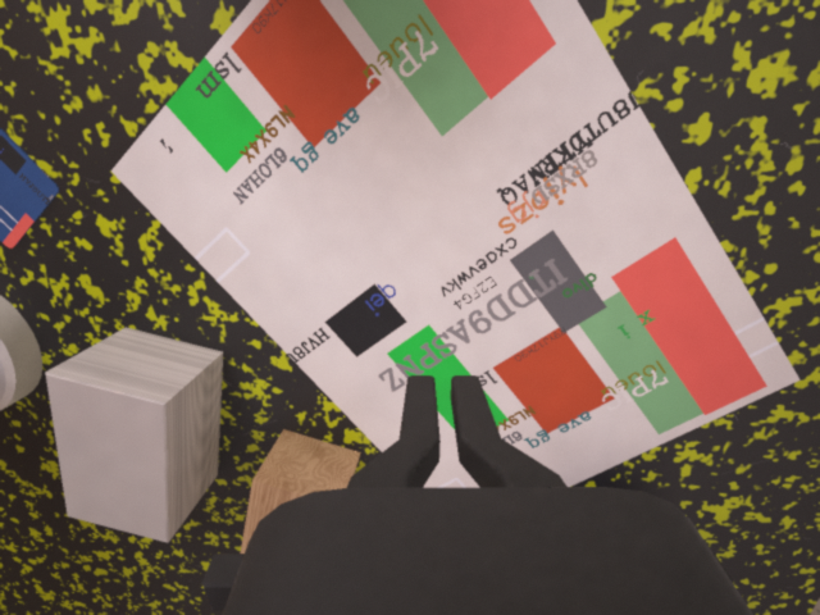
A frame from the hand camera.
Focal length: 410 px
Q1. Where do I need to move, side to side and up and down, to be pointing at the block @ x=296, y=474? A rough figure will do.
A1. That's 74 millimeters to the left and 107 millimeters down.

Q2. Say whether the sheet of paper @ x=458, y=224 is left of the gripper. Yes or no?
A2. No.

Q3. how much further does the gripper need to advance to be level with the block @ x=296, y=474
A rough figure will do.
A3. About 61 millimeters.

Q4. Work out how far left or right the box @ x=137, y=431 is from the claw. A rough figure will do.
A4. From here, 143 millimeters to the left.

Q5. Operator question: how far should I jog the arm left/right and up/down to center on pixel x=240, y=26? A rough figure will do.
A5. 83 millimeters to the left and 108 millimeters up should do it.

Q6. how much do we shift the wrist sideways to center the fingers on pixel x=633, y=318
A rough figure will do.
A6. Maybe 102 millimeters to the right.

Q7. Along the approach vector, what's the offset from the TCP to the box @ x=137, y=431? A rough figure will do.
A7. 50 millimeters or so.

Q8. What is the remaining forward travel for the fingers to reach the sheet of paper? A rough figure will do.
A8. About 93 millimeters, forward only.

